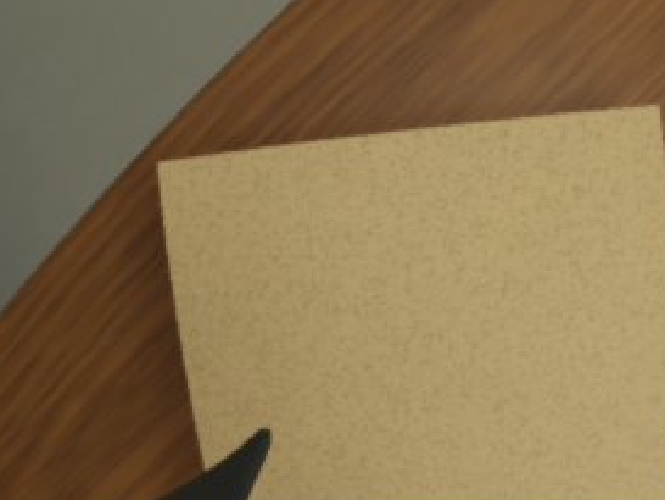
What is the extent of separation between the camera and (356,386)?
1.149 ft

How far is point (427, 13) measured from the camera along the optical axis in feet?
1.32

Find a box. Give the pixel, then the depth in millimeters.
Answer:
(437,318), 345 millimeters

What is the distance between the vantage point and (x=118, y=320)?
43.1cm

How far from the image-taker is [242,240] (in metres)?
0.35

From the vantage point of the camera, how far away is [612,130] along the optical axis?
33.1 cm

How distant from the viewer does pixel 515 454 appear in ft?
1.14

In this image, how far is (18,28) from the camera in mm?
1117
